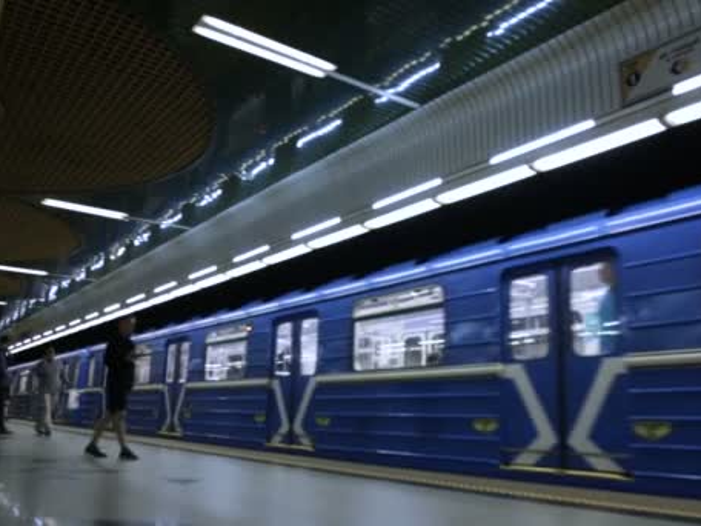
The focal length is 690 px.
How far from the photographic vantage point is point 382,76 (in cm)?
654

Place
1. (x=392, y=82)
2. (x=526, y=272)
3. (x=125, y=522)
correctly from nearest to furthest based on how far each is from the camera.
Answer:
(x=125, y=522), (x=526, y=272), (x=392, y=82)

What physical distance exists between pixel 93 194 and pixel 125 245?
493 centimetres

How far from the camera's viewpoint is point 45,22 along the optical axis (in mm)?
5163

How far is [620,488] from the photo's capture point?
14.2ft

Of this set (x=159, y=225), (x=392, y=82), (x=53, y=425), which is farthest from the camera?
(x=53, y=425)

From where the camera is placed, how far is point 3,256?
15.1 meters

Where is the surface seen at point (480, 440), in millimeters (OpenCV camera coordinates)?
(1027, 1402, 5420)

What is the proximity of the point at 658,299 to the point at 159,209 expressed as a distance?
29.5 feet

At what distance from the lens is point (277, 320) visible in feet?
28.8

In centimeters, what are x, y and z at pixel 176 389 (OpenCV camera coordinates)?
(-280, 204, 1131)

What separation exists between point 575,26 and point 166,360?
29.0ft

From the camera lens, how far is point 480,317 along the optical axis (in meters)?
5.64

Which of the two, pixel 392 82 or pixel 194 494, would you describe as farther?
pixel 392 82

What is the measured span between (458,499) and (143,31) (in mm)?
4079

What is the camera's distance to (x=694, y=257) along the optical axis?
4207mm

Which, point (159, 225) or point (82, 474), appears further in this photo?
point (159, 225)

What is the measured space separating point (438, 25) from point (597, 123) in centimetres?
154

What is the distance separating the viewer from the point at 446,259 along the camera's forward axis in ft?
20.2

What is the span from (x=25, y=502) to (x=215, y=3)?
3.55 meters

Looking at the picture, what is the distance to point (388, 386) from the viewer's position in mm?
6521

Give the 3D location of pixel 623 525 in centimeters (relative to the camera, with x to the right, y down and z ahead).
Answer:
(143, 137, 355)

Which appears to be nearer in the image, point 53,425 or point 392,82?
point 392,82
